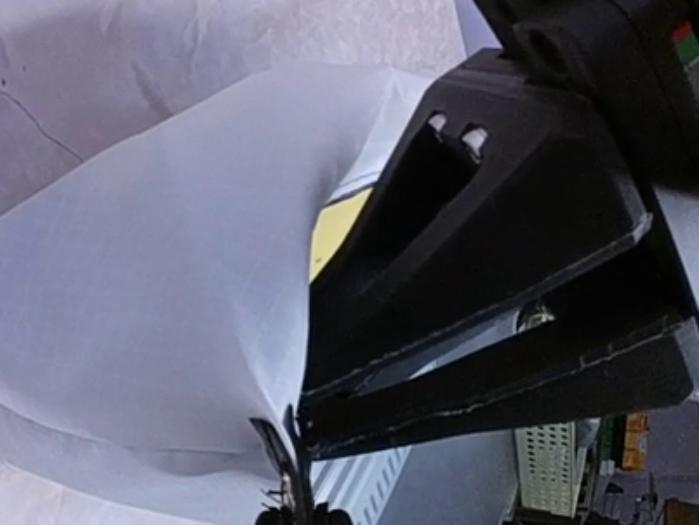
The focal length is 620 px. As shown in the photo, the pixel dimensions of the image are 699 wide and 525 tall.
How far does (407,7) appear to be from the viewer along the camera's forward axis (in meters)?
0.436

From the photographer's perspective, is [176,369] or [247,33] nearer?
[176,369]

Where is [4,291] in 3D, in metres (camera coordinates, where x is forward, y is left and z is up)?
(0.129, 0.081, -0.008)

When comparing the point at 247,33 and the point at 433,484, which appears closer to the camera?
the point at 247,33

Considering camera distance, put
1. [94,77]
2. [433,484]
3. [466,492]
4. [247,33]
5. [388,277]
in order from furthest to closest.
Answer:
[466,492], [433,484], [247,33], [94,77], [388,277]

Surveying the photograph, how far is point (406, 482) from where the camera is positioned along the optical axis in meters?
0.426

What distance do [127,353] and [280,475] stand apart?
0.038m

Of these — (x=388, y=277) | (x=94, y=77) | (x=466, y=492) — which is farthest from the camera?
(x=466, y=492)

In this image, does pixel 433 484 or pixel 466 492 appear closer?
pixel 433 484

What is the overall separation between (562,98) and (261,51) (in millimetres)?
210

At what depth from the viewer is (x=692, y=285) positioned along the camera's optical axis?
0.086m

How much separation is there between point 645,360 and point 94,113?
6.71 inches

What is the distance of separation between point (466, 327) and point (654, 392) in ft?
0.126

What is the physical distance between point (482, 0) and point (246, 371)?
78 millimetres

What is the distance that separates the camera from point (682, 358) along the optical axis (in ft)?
0.306

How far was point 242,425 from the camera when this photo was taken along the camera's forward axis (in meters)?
0.099

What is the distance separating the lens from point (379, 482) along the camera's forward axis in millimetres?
383

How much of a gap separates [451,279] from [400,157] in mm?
37

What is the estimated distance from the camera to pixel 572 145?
7.9cm

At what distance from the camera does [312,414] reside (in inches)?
4.46

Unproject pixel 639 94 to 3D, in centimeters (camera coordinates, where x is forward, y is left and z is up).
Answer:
(7.5, -4.0, 2.2)

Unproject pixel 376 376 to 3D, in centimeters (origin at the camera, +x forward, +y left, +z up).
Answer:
(11.4, -0.5, -2.1)

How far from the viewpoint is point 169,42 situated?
21.2 cm
